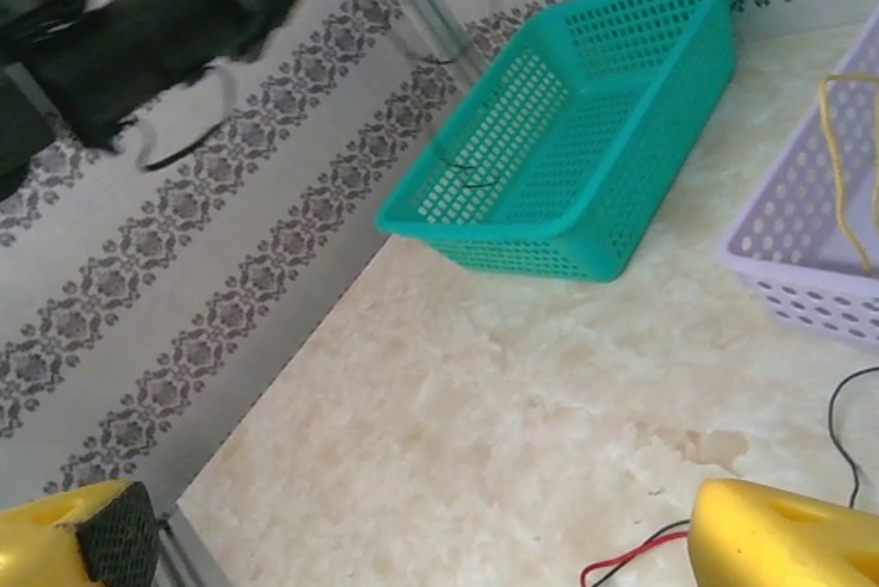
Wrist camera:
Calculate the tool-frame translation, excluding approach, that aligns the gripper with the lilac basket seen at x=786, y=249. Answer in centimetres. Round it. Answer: right by 24 cm / down by 11 cm
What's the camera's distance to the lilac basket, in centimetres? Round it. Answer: 43 cm
